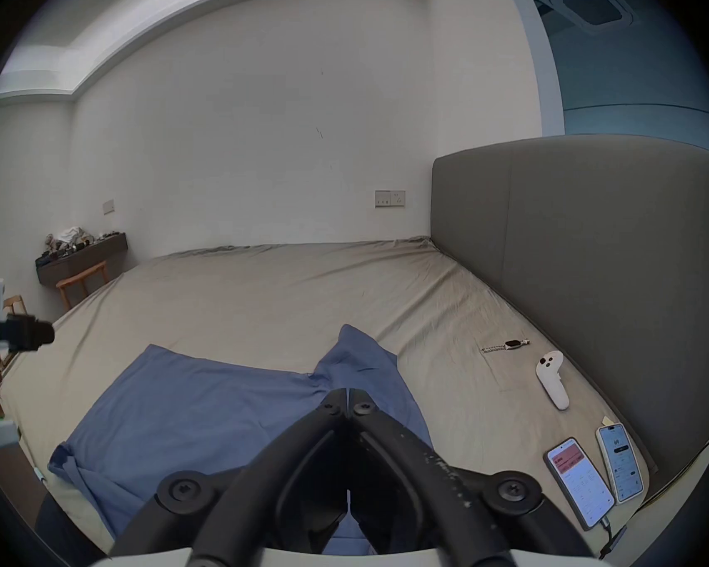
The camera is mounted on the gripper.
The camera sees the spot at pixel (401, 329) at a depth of 55.8 cm.
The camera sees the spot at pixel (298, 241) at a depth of 139.6 cm.
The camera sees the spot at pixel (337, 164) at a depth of 123.1 cm.
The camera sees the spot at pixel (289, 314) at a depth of 63.8 cm.
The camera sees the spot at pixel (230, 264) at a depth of 108.6 cm.
